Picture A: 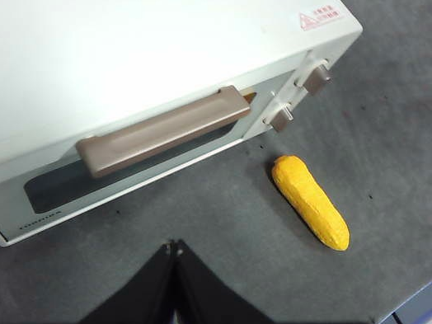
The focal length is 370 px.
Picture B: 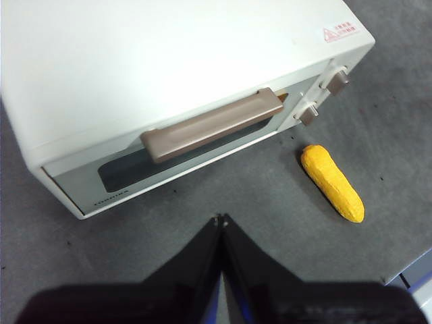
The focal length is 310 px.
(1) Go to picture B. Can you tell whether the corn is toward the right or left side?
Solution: right
